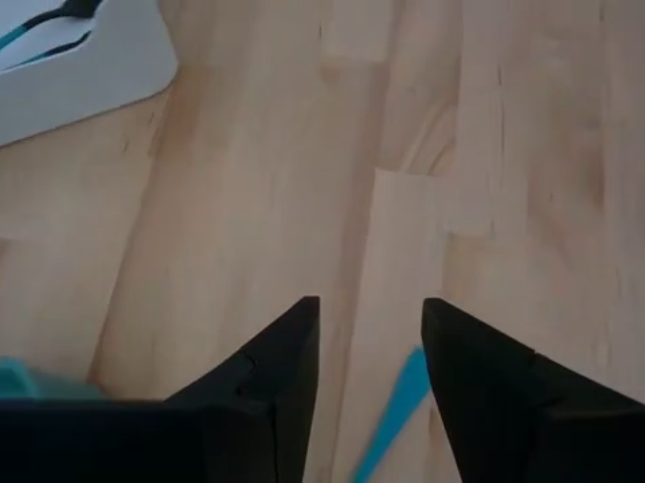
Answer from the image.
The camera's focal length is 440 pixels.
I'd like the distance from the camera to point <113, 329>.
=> Around 24.3 centimetres.
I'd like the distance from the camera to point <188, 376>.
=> Around 23.5 centimetres.
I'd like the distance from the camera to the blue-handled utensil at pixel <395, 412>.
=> Around 22.7 centimetres.
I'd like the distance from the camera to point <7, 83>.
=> Around 23.6 centimetres.
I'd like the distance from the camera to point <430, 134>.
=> Around 27.5 centimetres.
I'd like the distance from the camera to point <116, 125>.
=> Around 28.2 centimetres.
